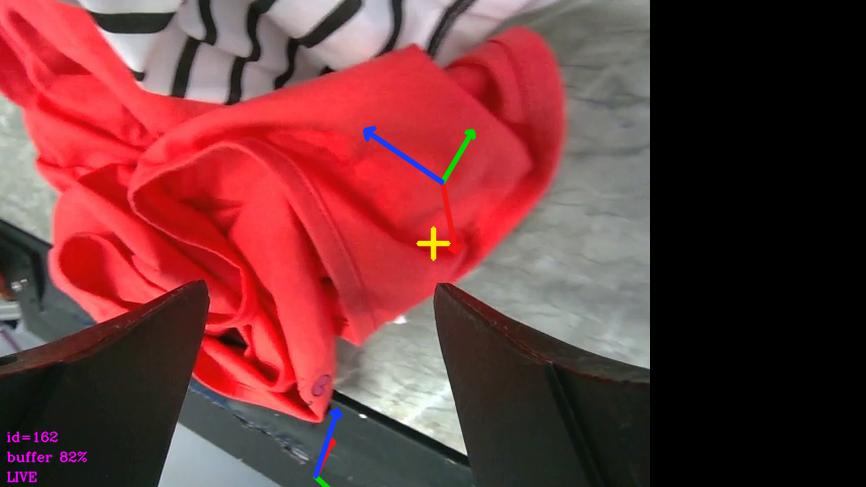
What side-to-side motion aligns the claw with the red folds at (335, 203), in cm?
right 0.6 cm
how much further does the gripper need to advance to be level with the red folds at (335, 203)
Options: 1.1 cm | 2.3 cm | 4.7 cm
2.3 cm
